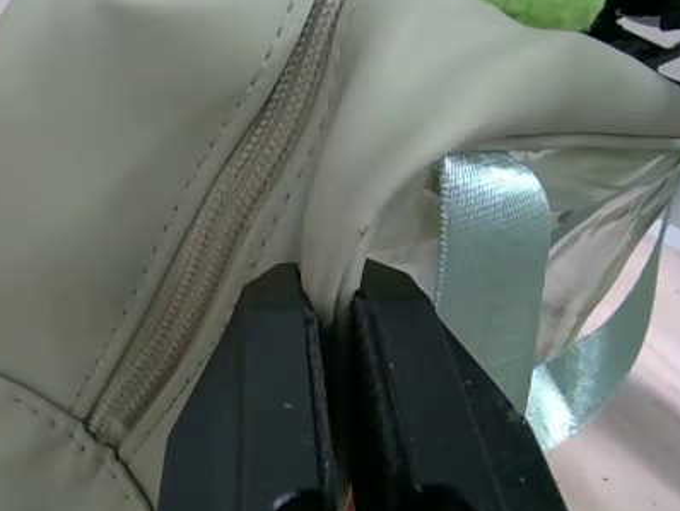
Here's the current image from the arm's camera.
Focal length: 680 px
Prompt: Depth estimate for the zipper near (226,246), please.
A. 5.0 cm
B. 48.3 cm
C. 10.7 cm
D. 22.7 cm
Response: C

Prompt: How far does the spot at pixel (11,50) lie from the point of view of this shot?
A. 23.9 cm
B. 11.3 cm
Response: B

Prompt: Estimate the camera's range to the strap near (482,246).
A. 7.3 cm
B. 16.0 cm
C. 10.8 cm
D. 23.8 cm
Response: C

